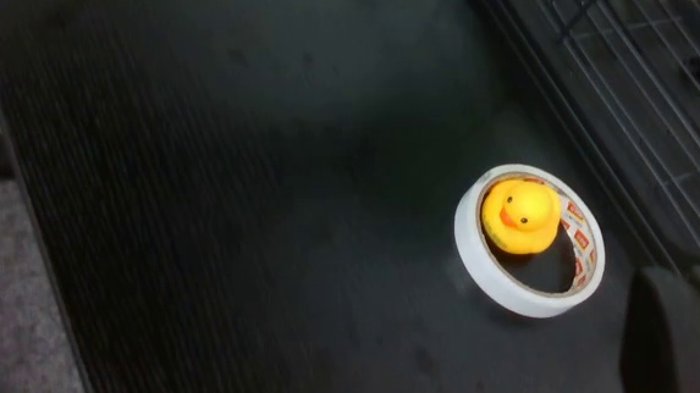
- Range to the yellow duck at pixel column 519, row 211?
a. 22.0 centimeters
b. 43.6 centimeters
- b
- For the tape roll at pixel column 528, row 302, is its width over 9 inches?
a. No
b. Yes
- a
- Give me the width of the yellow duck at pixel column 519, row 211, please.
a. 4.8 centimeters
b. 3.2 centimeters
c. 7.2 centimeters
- a
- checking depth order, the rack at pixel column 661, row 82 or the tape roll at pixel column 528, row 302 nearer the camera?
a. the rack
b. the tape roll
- b
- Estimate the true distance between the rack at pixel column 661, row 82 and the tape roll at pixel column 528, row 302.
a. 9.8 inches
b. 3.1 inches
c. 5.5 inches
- a
